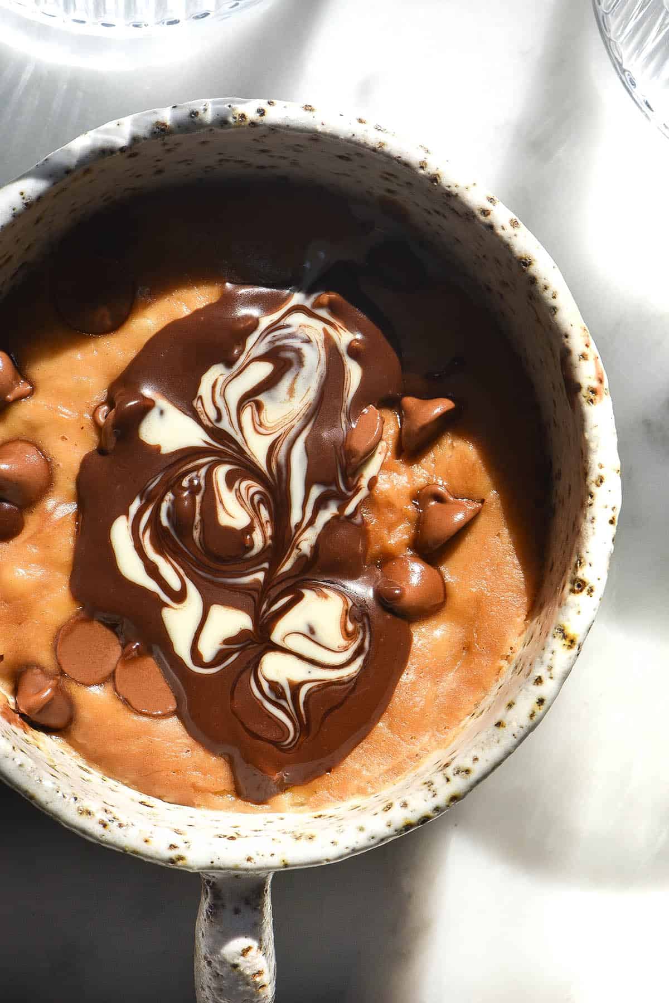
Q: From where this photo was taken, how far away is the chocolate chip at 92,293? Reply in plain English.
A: Relative to the camera, the chocolate chip at 92,293 sits at a depth of 7.5 inches.
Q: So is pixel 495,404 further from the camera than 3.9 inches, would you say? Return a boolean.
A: true
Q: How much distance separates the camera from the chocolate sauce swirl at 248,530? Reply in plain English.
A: The range from the camera to the chocolate sauce swirl at 248,530 is 7.4 inches.
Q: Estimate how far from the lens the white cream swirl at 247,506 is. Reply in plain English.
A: Relative to the camera, the white cream swirl at 247,506 sits at a depth of 7.4 inches.
